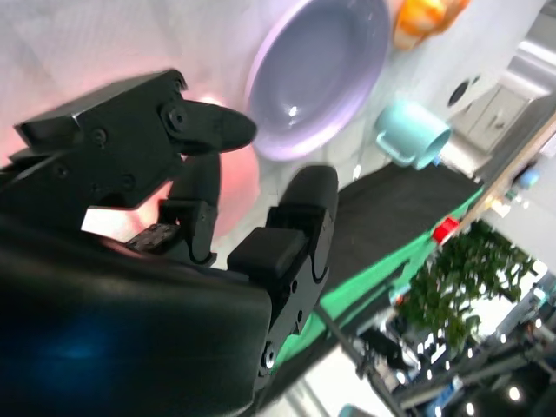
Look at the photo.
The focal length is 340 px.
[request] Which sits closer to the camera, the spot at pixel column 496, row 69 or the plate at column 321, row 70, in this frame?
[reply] The plate at column 321, row 70.
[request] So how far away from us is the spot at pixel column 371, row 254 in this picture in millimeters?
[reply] Approx. 968 mm.
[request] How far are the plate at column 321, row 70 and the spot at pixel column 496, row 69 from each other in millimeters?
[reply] Approx. 640 mm.
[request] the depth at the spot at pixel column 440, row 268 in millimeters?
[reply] Approx. 3954 mm.
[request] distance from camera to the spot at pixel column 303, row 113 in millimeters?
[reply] Approx. 418 mm.
